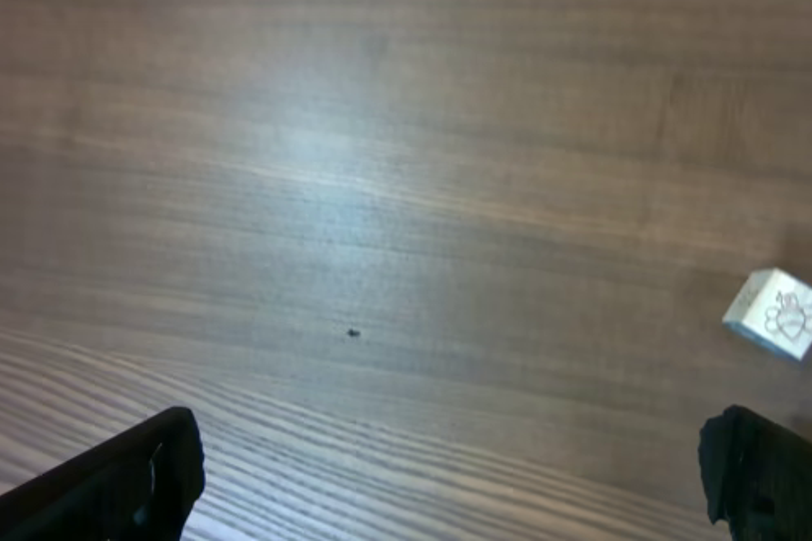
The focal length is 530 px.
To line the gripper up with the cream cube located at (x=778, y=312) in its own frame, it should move 14.3 centimetres right and 5.8 centimetres down.
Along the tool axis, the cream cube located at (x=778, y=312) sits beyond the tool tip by 13.0 centimetres.
